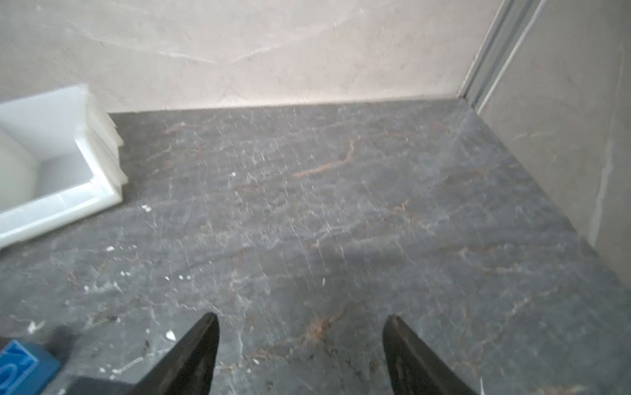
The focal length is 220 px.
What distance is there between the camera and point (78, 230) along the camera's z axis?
0.250 meters

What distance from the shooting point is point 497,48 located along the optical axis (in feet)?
1.148

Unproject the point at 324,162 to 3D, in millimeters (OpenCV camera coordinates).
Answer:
(29, -45, 301)

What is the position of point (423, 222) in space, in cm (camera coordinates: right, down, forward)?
(13.1, 2.5, 23.8)

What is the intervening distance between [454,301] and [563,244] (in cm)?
13.4

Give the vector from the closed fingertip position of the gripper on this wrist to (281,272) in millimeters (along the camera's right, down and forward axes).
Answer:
(-20, 17, 117)

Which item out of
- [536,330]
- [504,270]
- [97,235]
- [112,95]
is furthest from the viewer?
[112,95]

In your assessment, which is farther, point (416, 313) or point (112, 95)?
point (112, 95)

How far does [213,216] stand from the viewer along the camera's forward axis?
0.837ft

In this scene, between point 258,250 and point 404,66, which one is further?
point 404,66

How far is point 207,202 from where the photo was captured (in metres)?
0.267

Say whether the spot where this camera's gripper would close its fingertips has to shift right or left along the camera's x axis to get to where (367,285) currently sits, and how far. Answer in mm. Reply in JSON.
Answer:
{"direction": "right", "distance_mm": 60}

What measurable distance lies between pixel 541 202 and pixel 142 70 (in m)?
0.609

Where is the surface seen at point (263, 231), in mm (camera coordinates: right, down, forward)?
(-42, 35, 240)

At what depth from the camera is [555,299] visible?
187mm

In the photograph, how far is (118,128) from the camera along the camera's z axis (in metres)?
0.373

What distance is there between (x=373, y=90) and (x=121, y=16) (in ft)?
1.389

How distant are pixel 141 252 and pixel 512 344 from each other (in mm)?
338

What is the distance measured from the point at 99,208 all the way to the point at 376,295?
1.002ft

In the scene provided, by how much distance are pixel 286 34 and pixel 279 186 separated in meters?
0.245

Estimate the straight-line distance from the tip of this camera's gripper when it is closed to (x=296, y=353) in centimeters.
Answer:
10.1

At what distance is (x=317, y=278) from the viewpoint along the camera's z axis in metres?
0.206

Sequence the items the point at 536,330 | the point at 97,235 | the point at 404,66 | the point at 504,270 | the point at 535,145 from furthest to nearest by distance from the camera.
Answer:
the point at 404,66 > the point at 535,145 > the point at 97,235 > the point at 504,270 > the point at 536,330

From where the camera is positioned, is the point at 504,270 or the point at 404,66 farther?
the point at 404,66

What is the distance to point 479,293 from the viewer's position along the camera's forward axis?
193mm

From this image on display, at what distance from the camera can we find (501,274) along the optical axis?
0.661 feet

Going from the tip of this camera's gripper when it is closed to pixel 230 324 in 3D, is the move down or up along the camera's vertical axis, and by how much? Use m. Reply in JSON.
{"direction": "down", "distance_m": 0.050}
